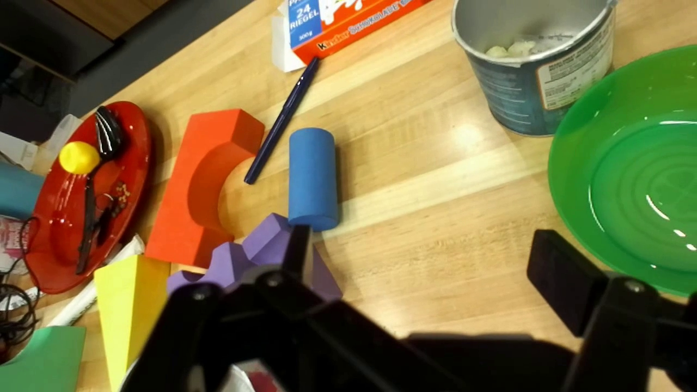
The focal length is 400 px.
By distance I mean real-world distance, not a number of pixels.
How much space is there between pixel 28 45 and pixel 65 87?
427 millimetres

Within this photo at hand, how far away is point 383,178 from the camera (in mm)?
313

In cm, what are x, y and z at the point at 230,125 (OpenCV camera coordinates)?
(-11.2, -6.7, 37.8)

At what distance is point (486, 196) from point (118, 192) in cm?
45.8

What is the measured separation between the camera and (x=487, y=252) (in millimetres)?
255

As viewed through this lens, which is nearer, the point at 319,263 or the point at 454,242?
the point at 454,242

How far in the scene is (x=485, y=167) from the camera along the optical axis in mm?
274

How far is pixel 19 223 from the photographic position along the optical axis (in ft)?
1.887

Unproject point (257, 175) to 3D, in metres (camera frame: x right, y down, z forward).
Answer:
(-0.088, -0.020, 0.386)

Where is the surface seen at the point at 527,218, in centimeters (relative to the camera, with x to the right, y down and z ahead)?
(11.1, 1.4, 24.9)

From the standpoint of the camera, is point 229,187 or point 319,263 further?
point 229,187

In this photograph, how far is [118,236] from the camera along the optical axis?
17.24 inches

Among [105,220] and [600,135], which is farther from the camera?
[105,220]

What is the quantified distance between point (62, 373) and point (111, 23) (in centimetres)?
342.9

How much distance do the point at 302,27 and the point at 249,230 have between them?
0.201 m

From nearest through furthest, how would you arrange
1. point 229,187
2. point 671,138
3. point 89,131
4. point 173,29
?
1. point 671,138
2. point 229,187
3. point 89,131
4. point 173,29

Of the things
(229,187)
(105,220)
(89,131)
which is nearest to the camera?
(229,187)

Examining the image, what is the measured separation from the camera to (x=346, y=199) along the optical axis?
1.065ft

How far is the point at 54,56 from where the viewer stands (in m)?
3.287

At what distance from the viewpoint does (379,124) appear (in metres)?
0.333

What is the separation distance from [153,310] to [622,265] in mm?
378

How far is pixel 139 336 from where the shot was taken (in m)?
0.363

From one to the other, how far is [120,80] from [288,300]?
352.2 centimetres
